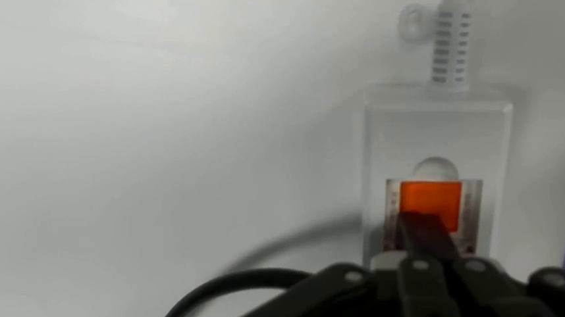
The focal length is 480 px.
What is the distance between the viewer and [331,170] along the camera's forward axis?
0.666 feet

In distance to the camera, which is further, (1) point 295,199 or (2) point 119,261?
(2) point 119,261

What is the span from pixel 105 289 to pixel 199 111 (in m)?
0.10

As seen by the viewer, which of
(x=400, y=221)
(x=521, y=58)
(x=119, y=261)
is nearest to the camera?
(x=400, y=221)

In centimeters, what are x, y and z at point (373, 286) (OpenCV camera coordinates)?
(2.3, 3.3, 11.9)

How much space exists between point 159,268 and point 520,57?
0.591 feet

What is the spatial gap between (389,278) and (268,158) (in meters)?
0.09

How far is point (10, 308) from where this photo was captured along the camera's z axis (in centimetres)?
24.7

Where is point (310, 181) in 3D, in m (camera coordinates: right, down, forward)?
(0.012, 0.010, 0.206)

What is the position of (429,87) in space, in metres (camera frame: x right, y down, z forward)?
(0.056, -0.027, 0.181)

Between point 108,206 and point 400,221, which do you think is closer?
point 400,221

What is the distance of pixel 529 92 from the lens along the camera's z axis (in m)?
0.18

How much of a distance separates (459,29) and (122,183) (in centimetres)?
15.2

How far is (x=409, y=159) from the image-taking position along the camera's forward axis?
0.16 m

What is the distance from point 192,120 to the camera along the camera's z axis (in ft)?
0.67

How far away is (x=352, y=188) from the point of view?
8.04 inches

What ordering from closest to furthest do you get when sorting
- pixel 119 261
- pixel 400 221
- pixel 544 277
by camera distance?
pixel 544 277, pixel 400 221, pixel 119 261

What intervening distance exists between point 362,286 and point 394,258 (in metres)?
0.05

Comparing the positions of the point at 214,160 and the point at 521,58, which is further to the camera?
the point at 214,160

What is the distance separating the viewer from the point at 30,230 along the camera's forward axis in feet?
0.76

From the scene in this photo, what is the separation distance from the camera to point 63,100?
21.1 cm

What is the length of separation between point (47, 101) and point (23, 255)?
3.02 inches

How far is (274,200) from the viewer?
21.1 cm
